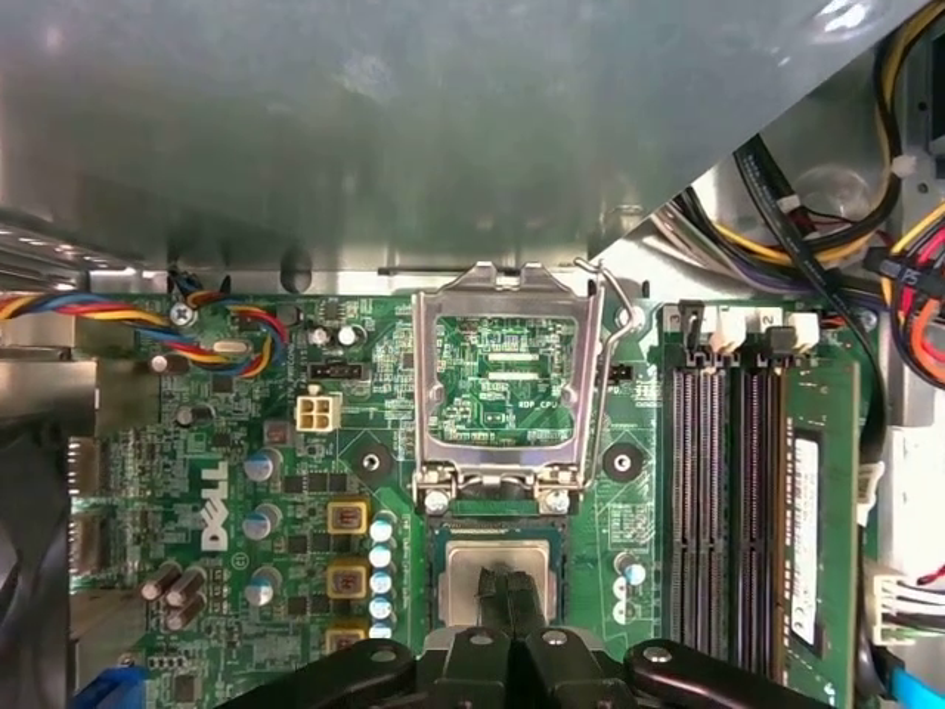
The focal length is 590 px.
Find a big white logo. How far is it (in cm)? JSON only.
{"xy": [214, 539], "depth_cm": 17.4}
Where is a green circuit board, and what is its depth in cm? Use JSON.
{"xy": [504, 368], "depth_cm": 17.7}
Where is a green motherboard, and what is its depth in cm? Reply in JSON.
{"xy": [303, 539], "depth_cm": 17.4}
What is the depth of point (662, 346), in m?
0.178
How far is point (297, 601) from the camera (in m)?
0.174
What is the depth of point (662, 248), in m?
0.187
